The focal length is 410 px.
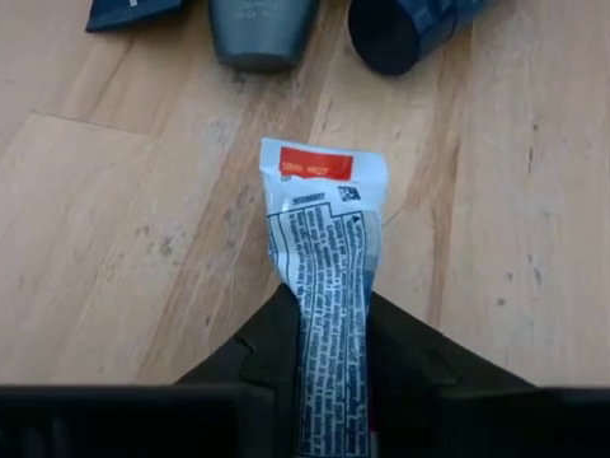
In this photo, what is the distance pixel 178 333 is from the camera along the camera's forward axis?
9.4 centimetres

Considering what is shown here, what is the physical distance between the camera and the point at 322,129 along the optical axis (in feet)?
0.381

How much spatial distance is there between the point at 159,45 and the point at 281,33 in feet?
0.122

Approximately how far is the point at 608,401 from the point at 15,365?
0.105 m

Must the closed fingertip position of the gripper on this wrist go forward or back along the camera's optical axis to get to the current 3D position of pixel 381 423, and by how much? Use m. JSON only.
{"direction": "back", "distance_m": 0.031}

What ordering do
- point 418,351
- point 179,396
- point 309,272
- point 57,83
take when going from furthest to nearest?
1. point 57,83
2. point 309,272
3. point 418,351
4. point 179,396

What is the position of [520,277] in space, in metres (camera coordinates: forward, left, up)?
(0.107, -0.054, -0.012)

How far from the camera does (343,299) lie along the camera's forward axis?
0.087 meters

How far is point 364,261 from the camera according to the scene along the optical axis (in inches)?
3.56

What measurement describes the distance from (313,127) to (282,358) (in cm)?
6.9

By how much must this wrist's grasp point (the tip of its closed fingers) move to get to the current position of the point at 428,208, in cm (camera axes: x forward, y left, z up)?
(0.2, -2.8, 2.5)

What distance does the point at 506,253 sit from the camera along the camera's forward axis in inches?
4.29

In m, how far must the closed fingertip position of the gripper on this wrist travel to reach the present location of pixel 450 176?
0.049

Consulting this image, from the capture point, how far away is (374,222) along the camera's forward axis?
3.67 inches

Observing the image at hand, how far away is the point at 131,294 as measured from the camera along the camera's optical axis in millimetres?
95

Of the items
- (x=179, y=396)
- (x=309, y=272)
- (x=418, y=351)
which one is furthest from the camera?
(x=309, y=272)

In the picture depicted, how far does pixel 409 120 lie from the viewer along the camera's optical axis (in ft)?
0.393

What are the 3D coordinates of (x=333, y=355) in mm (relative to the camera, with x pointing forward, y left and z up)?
(83, -6, -25)

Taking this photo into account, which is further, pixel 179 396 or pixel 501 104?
pixel 501 104

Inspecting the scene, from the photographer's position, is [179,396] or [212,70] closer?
[179,396]

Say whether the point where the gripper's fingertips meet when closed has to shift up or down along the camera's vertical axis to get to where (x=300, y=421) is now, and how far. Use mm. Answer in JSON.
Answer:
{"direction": "down", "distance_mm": 18}

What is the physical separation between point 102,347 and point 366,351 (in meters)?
0.059

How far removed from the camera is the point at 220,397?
35mm

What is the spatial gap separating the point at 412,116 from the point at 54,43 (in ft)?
0.350

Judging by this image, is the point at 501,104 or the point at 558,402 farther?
the point at 501,104

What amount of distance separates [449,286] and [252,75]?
8.0cm

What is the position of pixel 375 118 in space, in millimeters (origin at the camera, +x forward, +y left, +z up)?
(119, -20, 31)
